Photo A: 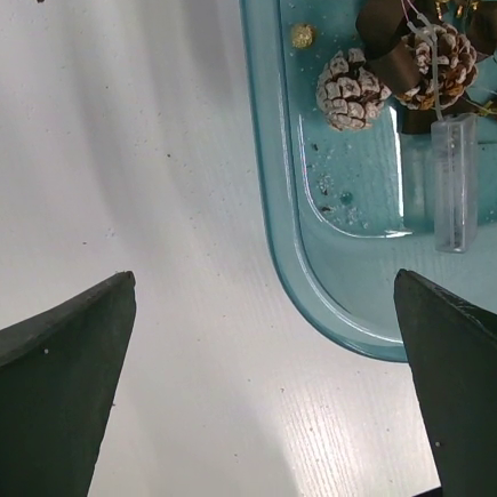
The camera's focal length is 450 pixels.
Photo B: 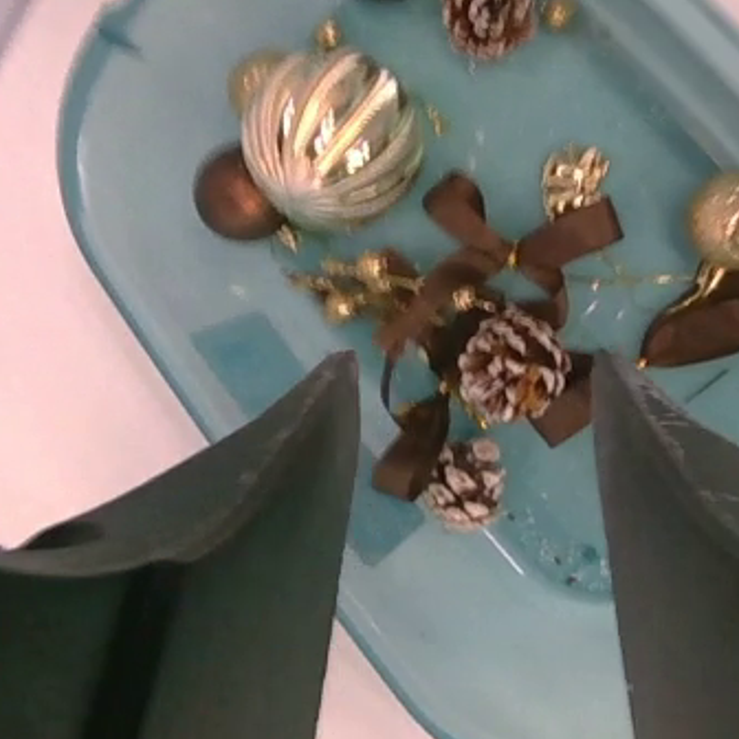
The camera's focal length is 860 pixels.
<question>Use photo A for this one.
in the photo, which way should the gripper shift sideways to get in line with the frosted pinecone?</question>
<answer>right</answer>
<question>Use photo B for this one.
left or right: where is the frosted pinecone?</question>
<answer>right</answer>
